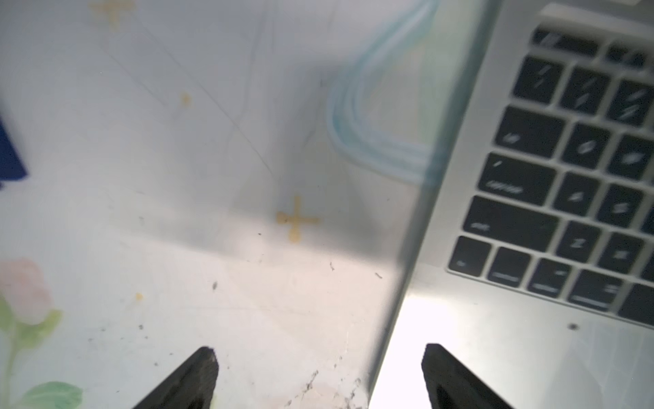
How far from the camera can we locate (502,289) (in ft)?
0.372

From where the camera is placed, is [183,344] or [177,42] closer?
[177,42]

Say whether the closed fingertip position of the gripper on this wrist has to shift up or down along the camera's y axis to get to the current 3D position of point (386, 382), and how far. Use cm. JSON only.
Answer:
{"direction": "down", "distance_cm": 3.9}

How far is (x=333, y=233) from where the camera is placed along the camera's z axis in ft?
0.403

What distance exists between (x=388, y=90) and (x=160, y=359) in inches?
7.90

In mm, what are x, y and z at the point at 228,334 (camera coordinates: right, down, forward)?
(-56, 66, 141)

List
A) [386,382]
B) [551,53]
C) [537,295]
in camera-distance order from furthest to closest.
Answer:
[386,382] → [537,295] → [551,53]

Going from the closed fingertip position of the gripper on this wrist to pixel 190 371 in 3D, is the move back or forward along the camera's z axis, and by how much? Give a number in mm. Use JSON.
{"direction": "back", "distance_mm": 18}

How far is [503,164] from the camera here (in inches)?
3.94

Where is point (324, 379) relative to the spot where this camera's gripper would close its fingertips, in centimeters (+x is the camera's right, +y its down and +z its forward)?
(0.3, 4.1, 4.5)

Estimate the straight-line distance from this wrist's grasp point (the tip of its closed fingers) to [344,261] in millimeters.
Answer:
44

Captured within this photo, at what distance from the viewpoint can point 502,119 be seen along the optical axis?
0.097 meters

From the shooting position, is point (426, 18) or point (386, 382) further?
point (386, 382)

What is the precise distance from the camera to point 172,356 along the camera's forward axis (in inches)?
5.82

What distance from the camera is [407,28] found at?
0.334 feet

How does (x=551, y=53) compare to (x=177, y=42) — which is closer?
(x=551, y=53)

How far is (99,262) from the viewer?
0.461ft

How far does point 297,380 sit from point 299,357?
0.052ft

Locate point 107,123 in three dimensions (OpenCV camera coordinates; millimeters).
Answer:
(-115, -49, 124)

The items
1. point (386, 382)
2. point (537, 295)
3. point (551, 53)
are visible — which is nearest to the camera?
point (551, 53)

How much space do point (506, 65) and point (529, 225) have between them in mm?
65

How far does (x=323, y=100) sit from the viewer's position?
0.364ft

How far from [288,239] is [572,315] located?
14.4cm

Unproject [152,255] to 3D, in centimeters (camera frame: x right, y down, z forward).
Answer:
(-9.9, 2.0, 13.6)

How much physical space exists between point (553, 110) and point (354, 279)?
11.1 cm

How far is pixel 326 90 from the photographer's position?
11.0cm

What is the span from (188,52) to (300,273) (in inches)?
4.71
